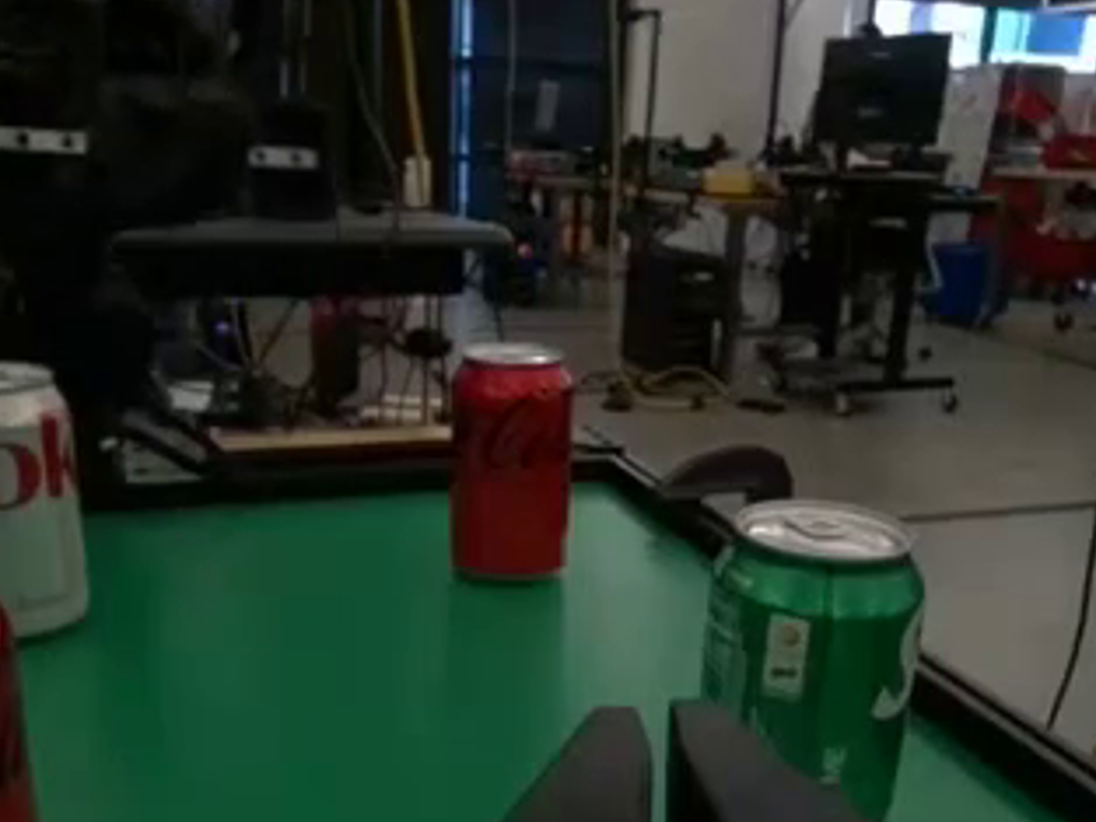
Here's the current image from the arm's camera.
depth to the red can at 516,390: 58.2 centimeters
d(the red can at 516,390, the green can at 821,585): 28.3 centimeters
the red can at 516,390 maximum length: 11.9 centimeters
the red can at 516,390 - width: 5.9 centimeters
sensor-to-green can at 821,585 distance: 33.0 centimeters
